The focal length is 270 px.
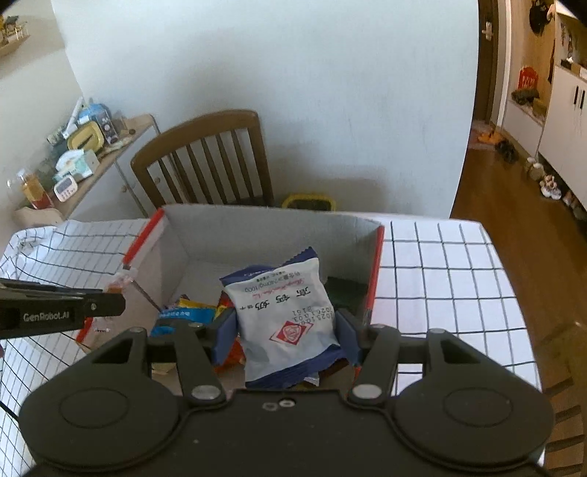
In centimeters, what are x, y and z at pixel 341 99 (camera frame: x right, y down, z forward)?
(19.0, -53.8, 86.4)

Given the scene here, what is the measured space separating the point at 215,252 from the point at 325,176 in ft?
2.849

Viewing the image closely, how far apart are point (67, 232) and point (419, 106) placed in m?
1.209

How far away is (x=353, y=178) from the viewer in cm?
112.8

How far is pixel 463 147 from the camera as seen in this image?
90.9cm

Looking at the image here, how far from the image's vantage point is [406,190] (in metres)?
1.130

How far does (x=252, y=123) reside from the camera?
82.0cm

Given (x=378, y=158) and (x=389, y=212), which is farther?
(x=389, y=212)

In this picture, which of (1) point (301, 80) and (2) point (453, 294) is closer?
(2) point (453, 294)

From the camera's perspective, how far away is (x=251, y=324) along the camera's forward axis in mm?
134

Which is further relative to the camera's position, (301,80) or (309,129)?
(309,129)

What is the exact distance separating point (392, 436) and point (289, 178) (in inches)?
46.32

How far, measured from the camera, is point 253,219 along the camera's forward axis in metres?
0.308

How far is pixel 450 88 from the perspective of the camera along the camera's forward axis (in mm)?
735

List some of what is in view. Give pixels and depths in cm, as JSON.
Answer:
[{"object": "yellow-rimmed bin", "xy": [308, 202], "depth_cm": 119.1}]

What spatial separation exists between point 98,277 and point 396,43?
105.5 centimetres

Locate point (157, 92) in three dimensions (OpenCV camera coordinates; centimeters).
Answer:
(-52.9, -63.4, 87.7)

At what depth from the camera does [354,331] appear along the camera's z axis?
0.334 feet
